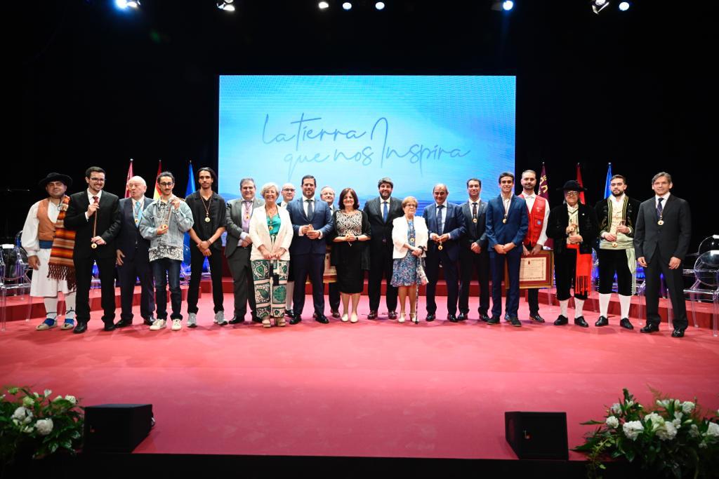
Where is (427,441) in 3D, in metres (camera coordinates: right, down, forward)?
(0.30, 0.88, 2.01)

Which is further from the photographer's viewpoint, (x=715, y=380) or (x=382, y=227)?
(x=382, y=227)

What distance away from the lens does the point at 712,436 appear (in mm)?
1801

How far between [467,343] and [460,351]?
0.30 m

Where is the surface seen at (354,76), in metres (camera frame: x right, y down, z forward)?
(-0.09, -2.89, 8.23)

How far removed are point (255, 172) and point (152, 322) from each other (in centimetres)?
401

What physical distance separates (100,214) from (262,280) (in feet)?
5.57

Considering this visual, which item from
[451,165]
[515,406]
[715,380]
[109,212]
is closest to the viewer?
[515,406]

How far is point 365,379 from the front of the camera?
291 cm

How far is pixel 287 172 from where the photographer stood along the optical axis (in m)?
8.12

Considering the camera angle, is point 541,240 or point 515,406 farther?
point 541,240

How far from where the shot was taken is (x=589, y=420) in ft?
7.25

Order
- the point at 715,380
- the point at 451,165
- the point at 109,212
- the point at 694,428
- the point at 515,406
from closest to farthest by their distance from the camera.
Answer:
1. the point at 694,428
2. the point at 515,406
3. the point at 715,380
4. the point at 109,212
5. the point at 451,165

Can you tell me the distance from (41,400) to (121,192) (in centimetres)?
743

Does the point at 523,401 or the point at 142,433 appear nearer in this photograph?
the point at 142,433

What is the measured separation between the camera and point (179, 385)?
2.78 metres

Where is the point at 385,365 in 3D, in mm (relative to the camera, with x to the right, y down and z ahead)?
(180, 883, 3258)

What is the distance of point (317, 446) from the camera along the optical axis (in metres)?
1.95

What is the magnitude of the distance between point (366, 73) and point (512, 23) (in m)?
2.65

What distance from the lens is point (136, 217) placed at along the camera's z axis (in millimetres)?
4652

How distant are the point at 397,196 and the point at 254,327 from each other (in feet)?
13.5

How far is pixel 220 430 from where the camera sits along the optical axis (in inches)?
82.6

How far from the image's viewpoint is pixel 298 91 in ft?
27.0
